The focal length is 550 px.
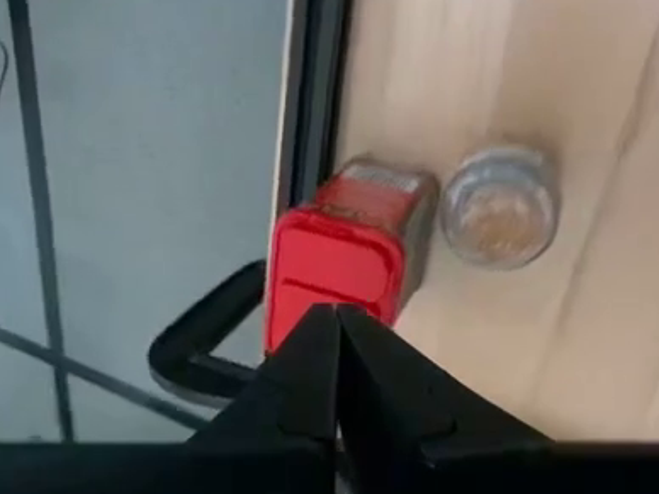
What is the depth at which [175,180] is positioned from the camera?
4.565ft

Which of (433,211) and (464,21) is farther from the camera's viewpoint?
(433,211)

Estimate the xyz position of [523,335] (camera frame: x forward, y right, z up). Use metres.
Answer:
(0.260, 0.089, -0.040)

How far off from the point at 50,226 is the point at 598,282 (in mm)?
1705

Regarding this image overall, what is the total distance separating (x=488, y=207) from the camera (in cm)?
18.6

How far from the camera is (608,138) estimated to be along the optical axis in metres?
0.22

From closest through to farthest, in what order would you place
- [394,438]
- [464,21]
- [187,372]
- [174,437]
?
[394,438], [464,21], [187,372], [174,437]

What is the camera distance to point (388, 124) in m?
0.24

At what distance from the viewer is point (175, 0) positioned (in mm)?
1198

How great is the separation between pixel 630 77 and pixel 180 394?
25.2 centimetres

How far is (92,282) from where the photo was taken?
1.66m

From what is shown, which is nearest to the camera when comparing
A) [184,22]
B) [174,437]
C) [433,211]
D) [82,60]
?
[433,211]

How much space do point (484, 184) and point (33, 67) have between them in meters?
1.57

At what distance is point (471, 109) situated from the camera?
0.752 ft

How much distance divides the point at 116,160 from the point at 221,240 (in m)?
0.36

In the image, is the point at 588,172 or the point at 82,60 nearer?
the point at 588,172

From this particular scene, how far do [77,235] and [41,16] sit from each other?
61.8 centimetres

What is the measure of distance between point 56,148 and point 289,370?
165.2cm

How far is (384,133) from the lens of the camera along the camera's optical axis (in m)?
0.25

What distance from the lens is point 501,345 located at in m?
0.27

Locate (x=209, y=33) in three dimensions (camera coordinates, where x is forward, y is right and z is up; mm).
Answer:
(1200, -269, 478)

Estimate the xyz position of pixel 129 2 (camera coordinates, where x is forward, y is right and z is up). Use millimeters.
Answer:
(1240, -468, 573)

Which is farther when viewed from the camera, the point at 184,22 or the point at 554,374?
the point at 184,22
